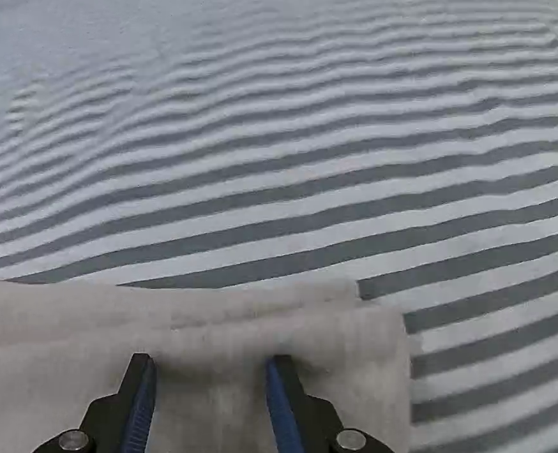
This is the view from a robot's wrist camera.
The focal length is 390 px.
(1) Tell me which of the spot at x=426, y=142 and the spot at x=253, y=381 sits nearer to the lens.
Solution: The spot at x=253, y=381.
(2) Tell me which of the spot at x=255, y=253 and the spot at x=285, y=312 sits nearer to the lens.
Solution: The spot at x=285, y=312.
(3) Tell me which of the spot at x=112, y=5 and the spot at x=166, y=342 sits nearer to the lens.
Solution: The spot at x=166, y=342.
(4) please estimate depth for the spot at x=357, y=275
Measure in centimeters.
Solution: 15.7 cm.
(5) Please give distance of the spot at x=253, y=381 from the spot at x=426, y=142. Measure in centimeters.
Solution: 14.0 cm.
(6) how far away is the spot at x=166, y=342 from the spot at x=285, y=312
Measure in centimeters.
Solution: 4.5 cm.
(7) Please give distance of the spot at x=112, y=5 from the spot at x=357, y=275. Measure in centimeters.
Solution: 38.4 cm.
